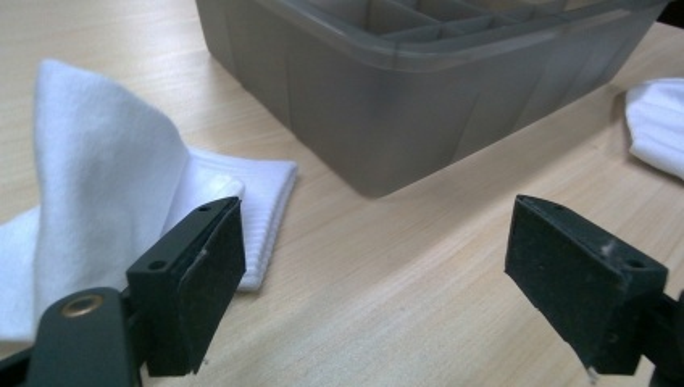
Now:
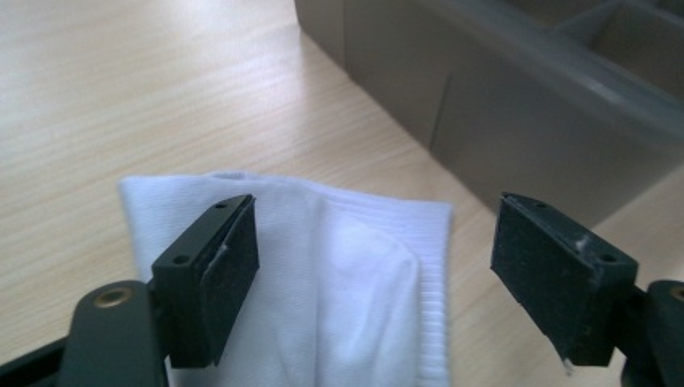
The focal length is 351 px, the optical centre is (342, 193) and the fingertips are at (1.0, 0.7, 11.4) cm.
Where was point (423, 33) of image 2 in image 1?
[266, 27]
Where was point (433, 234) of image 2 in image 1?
[272, 180]
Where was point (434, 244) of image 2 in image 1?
[272, 187]
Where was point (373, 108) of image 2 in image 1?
[256, 106]
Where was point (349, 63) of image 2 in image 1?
[239, 73]
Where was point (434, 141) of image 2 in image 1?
[292, 122]
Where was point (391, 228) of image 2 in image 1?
[240, 178]
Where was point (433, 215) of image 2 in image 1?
[277, 168]
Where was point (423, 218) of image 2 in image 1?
[269, 172]
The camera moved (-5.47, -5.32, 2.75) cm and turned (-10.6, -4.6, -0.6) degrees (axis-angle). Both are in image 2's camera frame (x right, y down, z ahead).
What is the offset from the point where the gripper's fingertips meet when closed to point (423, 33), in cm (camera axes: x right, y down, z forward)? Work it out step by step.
Same point in image 1: (266, 27)
Lens distortion: small
Corrected for the turn = (266, 27) rotated by (10.6, 4.6, 0.6) degrees = (290, -59)
Shift in x = 290 - 423 = -133 px
Pixels from centre = 290 - 342 = -52 px
Depth = (focal length · move right - pixels from centre · move ahead) / shift = (351 · (-5.47) - (-52) · 2.75) / (-133) = (-1919.97 - (-143)) / (-133) = -1776.97 / (-133) = 13.4 cm
Right of the camera = (x - centre x) · depth / focal length = (423 - 342) · 13.4 / 351 = 3.1 cm
Down from the camera = (y - centre y) · depth / focal length = (33 - 193) · 13.4 / 351 = -6.1 cm
From the fingertips = (right, down, depth) - fingertips = (3.1, -6.1, 13.4) - (1.0, 0.7, 11.4) = (2.1, -6.8, 2.0) cm
Between the fingers? no
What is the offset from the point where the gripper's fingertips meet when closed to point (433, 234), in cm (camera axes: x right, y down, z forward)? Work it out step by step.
Same point in image 1: (272, 180)
Lens distortion: small
Corrected for the turn = (272, 180) rotated by (10.6, 4.6, 0.6) degrees = (300, 114)
Shift in x = 300 - 433 = -133 px
Pixels from centre = 300 - 342 = -42 px
Depth = (focal length · move right - pixels from centre · move ahead) / shift = (351 · (-5.47) - (-42) · 2.75) / (-133) = (-1919.97 - (-115.5)) / (-133) = -1804.47 / (-133) = 13.6 cm
Right of the camera = (x - centre x) · depth / focal length = (433 - 342) · 13.6 / 351 = 3.5 cm
Down from the camera = (y - centre y) · depth / focal length = (234 - 193) · 13.6 / 351 = 1.6 cm
From the fingertips = (right, down, depth) - fingertips = (3.5, 1.6, 13.6) - (1.0, 0.7, 11.4) = (2.5, 0.9, 2.2) cm
Between the fingers? no
